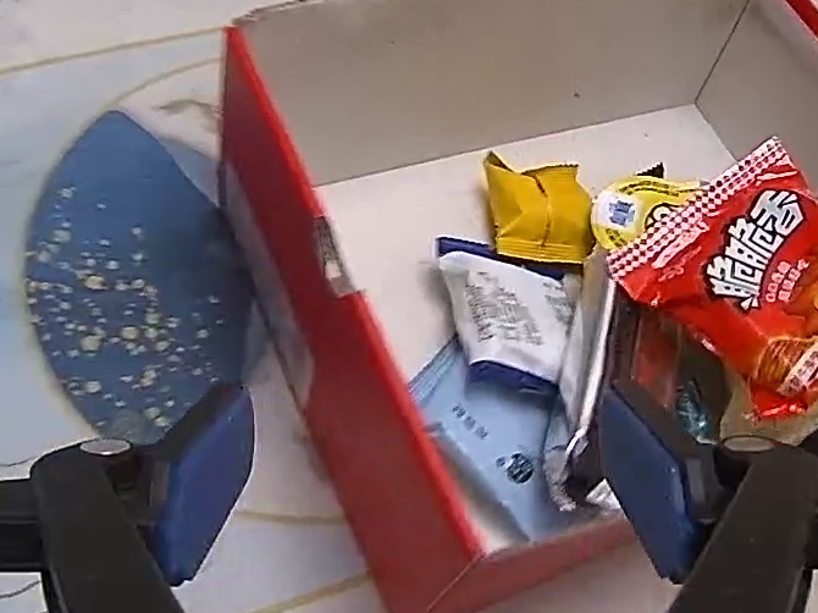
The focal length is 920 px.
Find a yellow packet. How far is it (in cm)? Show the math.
Location: (537, 206)
Endpoints: (486, 203), (590, 219)
Span in pixels = sqrt((590 - 486)**2 + (219 - 203)**2) = 105 px
Actual span ~ 4.7 cm
Distance from the camera = focal length * actual span / span in pixels = 920 * 4.7 / 105 = 41.2 cm
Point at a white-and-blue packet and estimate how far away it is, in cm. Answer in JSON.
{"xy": [507, 316], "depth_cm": 35.1}
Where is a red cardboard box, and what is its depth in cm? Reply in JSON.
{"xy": [318, 249], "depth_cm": 27.4}
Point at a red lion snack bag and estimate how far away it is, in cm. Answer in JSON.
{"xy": [781, 298], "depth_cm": 33.1}
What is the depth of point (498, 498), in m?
0.32
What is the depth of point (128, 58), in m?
0.44
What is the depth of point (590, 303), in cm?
35.4
